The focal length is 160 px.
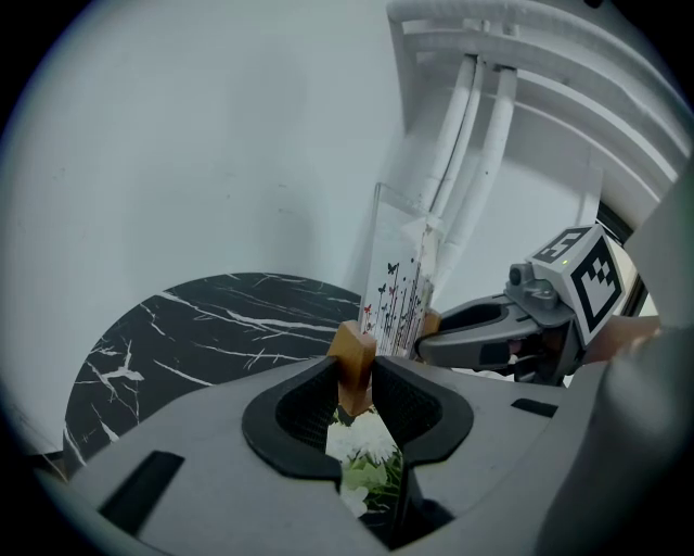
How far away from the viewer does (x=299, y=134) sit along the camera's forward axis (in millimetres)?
387

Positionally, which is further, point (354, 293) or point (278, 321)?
point (354, 293)

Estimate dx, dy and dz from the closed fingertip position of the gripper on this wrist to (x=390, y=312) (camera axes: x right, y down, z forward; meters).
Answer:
(0.021, -0.030, 0.002)

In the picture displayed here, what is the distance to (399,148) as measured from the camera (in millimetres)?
763

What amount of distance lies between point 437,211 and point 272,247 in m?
0.64

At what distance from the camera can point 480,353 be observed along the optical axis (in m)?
0.10

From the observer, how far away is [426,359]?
0.12m

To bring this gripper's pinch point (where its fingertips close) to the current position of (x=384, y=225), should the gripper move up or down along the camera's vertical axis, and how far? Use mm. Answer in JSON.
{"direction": "up", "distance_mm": 86}

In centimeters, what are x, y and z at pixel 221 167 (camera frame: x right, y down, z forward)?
(-31.0, -26.9, 29.2)

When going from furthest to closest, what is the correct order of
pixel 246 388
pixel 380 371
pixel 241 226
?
pixel 241 226
pixel 380 371
pixel 246 388

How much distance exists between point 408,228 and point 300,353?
0.30m

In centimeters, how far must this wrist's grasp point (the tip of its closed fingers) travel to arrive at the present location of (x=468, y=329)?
9.1

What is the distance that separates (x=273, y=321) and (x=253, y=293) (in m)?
0.12

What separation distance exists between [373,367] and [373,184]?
86.3cm

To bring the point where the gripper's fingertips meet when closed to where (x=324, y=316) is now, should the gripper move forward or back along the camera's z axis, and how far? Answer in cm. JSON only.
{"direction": "forward", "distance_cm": 31.6}

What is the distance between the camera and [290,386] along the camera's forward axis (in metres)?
0.07

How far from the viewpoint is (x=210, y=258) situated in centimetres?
37.1

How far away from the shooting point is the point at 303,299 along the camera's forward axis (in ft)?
1.52

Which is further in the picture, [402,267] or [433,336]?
[433,336]

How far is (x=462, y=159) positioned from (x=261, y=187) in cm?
74.4

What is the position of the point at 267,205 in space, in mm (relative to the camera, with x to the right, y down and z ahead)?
(-244, -217, 435)

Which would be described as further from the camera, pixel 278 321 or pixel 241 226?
pixel 241 226

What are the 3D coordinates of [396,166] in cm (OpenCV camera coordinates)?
(26.1, -62.5, 79.3)

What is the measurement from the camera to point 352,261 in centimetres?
95.4

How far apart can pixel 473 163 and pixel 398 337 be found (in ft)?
2.54

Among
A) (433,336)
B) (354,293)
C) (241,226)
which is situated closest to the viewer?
(433,336)

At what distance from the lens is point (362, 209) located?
0.79 metres
